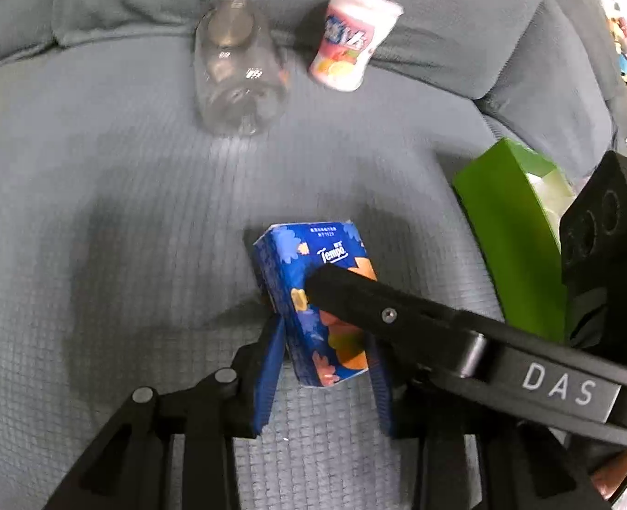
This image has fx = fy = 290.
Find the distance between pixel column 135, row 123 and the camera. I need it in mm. 162 millimetres
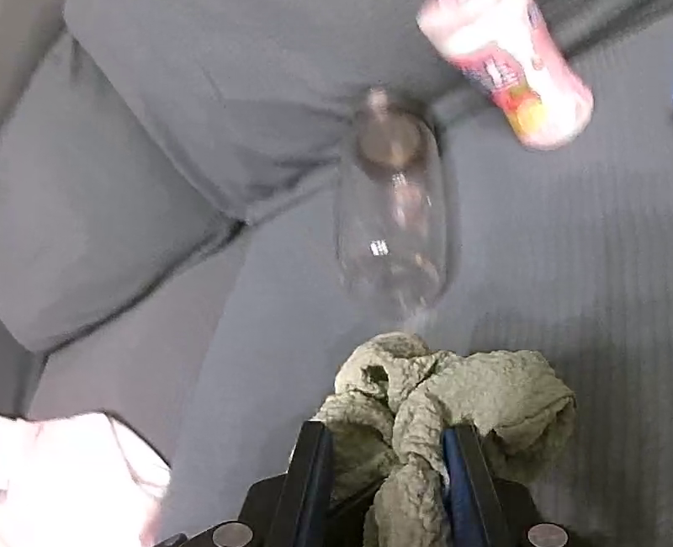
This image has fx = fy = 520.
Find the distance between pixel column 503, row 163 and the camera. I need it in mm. 319 millimetres
